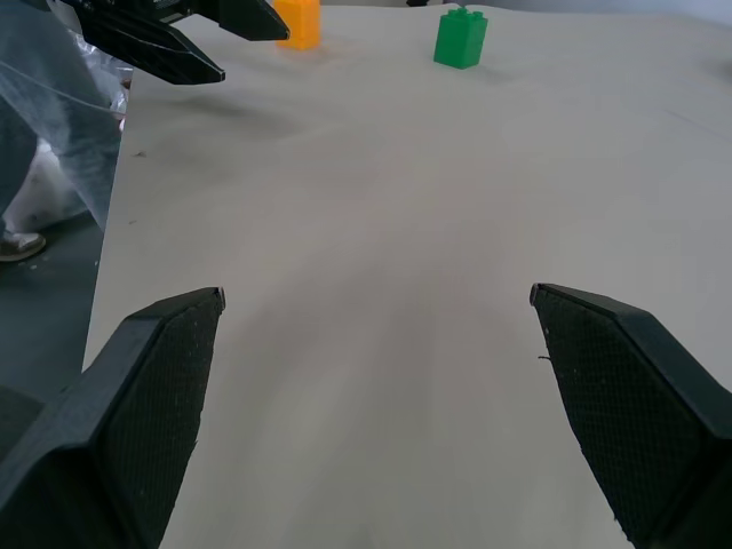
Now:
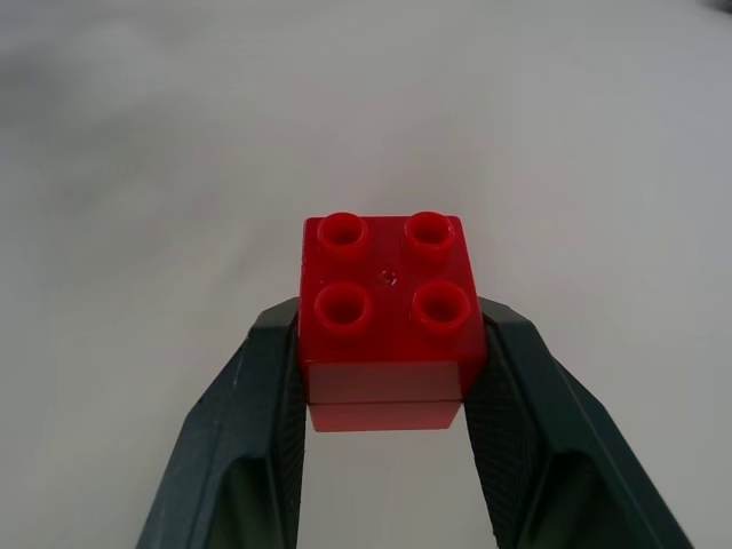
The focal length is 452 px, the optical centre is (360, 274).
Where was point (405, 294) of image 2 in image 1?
moved
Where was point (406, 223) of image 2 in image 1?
moved
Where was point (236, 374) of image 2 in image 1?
on the gripper
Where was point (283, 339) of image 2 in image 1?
on the gripper
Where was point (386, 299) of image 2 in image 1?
moved
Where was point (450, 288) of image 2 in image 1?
moved
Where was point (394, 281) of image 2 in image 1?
moved
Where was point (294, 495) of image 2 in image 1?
on the gripper
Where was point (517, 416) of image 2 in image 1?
on the gripper
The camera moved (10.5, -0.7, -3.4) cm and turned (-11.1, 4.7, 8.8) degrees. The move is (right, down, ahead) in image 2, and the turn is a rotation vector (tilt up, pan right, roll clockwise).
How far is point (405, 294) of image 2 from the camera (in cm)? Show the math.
Match in image 1: it moved, so can't triangulate
Estimated depth ≈ 7.8 cm
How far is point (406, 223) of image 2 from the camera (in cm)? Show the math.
Match in image 1: it moved, so can't triangulate
Estimated depth ≈ 8.4 cm
